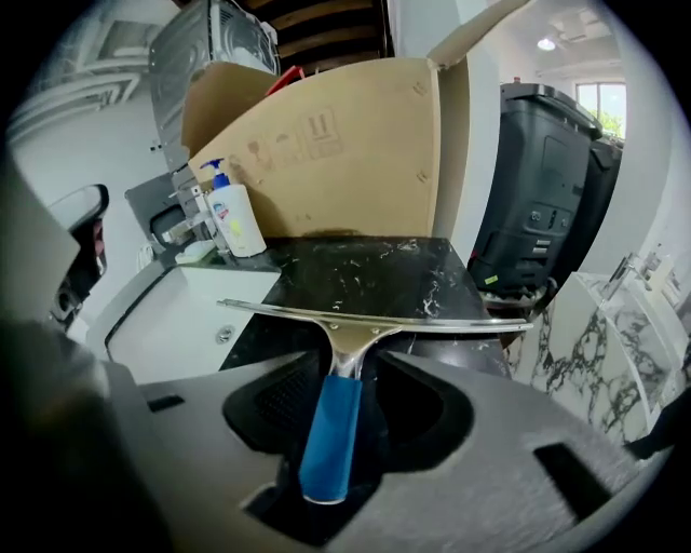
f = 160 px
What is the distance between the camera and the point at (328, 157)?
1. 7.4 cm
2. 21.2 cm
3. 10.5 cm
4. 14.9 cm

2. 21.2 cm

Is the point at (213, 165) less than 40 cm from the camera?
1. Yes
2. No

1. Yes

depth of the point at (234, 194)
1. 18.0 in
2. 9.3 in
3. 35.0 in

2. 9.3 in

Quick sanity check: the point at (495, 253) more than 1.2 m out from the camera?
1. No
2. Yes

1. No

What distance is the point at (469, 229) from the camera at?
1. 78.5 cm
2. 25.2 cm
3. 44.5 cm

3. 44.5 cm

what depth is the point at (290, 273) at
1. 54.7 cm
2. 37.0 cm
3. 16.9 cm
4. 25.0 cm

4. 25.0 cm

